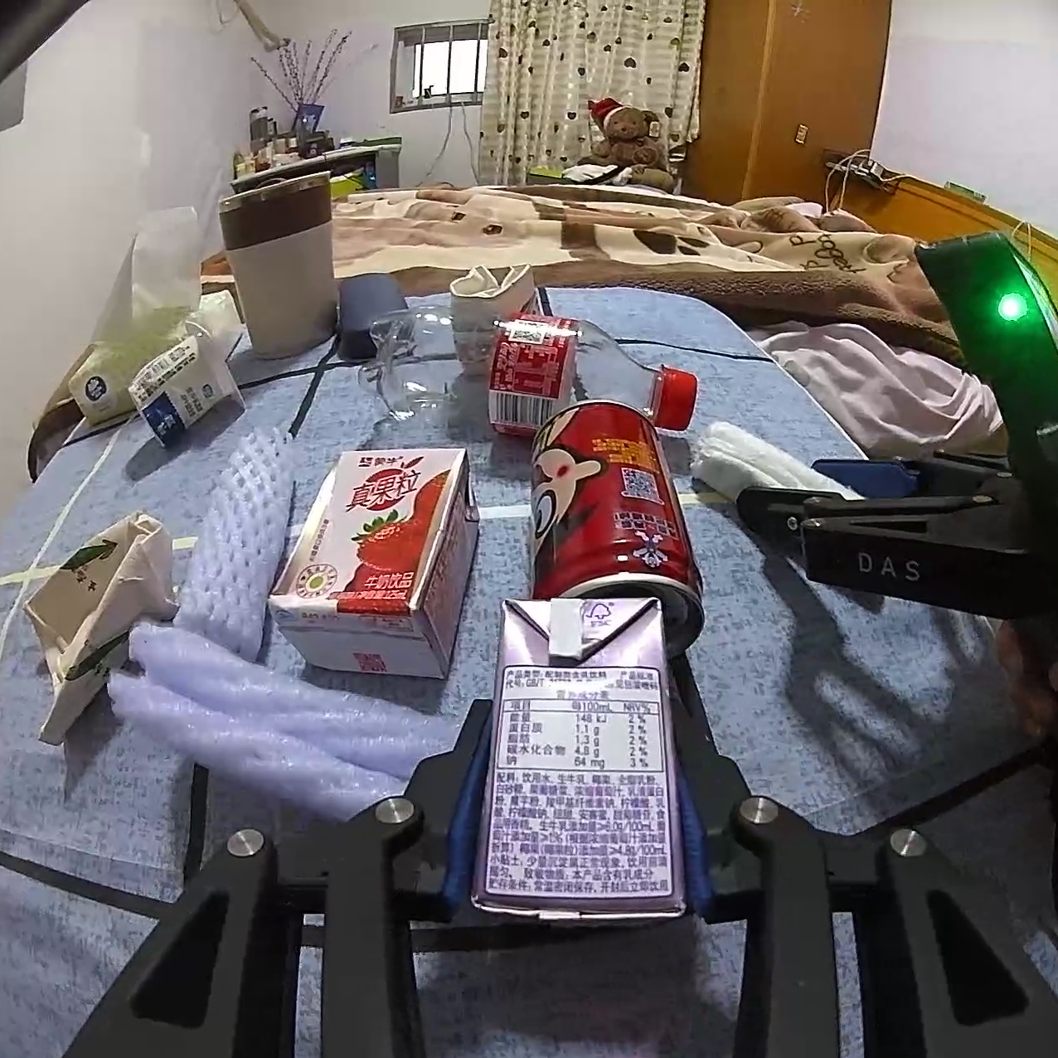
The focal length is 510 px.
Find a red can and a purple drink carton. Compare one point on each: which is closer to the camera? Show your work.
Red can: pixel (615, 515), depth ≈ 13.6 cm
Purple drink carton: pixel (582, 747), depth ≈ 9.2 cm
Depths: 9.2 < 13.6
Answer: purple drink carton
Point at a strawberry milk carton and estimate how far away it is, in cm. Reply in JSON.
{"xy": [383, 556], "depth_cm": 14.0}
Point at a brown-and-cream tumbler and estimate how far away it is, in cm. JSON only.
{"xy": [279, 258], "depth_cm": 24.8}
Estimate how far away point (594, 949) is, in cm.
10.3
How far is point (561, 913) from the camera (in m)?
0.073
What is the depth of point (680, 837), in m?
0.081
